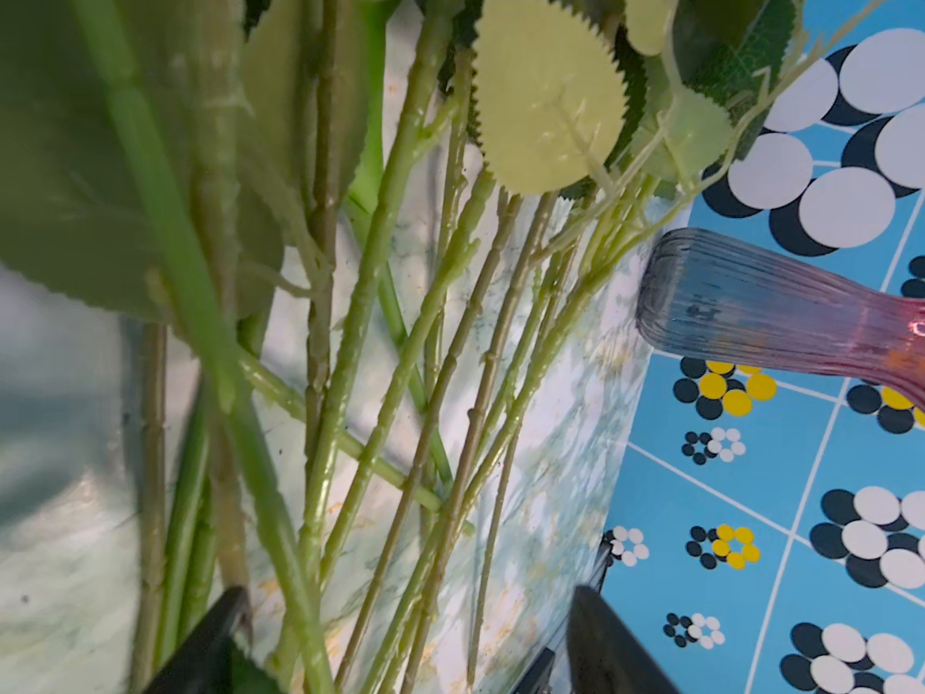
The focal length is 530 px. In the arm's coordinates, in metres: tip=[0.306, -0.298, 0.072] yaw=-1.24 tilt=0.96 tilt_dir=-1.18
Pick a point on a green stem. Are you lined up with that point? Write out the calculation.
Green stem: at (170, 217)
Going straight down, the gripper lands at: (293, 544)
Error right in the image ≈ -0.014 m
Error up in the image ≈ 0.066 m
Image right, in the arm's axes = (cos(yaw), sin(yaw)) = (cos(-1.24), sin(-1.24)) = (0.325, -0.946)
Image up, in the arm's axes = (-sin(yaw), cos(yaw)) = (0.946, 0.325)
Move = error right × image right + error up × image up = -0.014 × (0.325, -0.946) + 0.066 × (0.946, 0.325) = (0.058, 0.035) m
New position = tip + move = (0.306, -0.298) + (0.058, 0.035) = (0.364, -0.263) m
Distance to move = √(0.058² + 0.035²) = 0.068 m
Lined up (within 0.02 m)? 0.068 ≥ 0.02, so no
